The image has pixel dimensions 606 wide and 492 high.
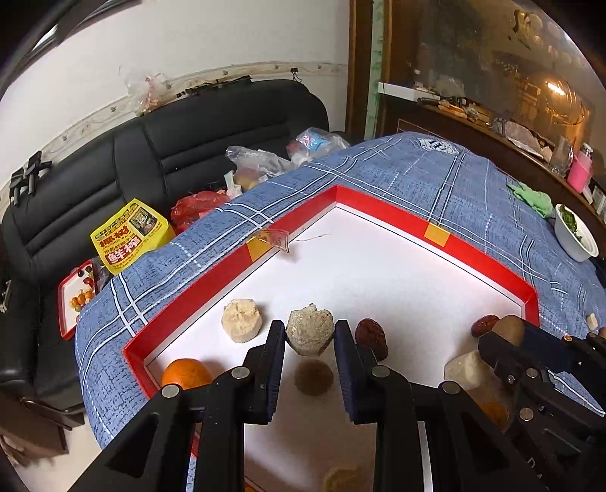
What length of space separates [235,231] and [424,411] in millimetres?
209

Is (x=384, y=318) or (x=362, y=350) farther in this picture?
(x=384, y=318)

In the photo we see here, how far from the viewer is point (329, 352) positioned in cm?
14.5

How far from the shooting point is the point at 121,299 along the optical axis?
160 mm

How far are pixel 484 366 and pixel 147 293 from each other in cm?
25.7

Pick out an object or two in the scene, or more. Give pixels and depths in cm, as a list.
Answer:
- small brown fruit (313, 377): 13.4 cm
- black sofa (189, 144): 77.6 cm
- red date (372, 338): 14.0 cm
- yellow packet (129, 237): 55.7 cm
- pale chunk (241, 320): 14.6 cm
- rough grey-beige chunk (310, 333): 11.1 cm

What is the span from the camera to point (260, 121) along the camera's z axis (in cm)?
90.4

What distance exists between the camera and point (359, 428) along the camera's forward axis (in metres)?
0.113

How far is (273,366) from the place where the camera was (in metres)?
0.083

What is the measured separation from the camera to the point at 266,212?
0.795ft

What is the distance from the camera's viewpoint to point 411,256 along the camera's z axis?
209 millimetres

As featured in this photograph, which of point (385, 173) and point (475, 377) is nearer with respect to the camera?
point (475, 377)

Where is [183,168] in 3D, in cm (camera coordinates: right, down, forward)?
(-49.4, -40.9, 79.7)

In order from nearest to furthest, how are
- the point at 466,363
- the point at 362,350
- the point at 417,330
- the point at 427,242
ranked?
the point at 362,350 < the point at 466,363 < the point at 417,330 < the point at 427,242

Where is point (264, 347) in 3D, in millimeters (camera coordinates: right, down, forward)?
(-17, 33, 94)

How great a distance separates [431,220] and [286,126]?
0.987m

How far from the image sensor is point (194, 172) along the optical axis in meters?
0.813

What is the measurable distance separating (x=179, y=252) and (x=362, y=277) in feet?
0.543
